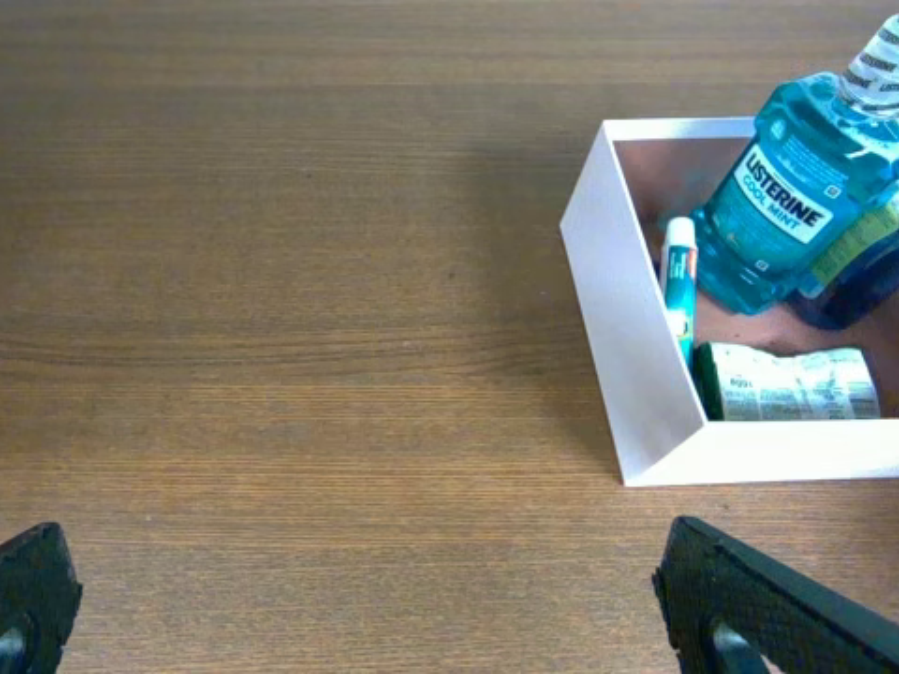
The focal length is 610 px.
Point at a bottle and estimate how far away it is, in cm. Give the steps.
Location: (830, 156)
Endpoints: (771, 98), (876, 206)
Apparent size = √((876 − 771)² + (206 − 98)²) = 151 px
Real size ≈ 7.5 cm
Distance from the camera = focal length × real size ÷ apparent size = 610 × 7.5 ÷ 151 = 30.3 cm
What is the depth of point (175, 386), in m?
0.364
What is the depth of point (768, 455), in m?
0.290
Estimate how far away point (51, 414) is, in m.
0.354
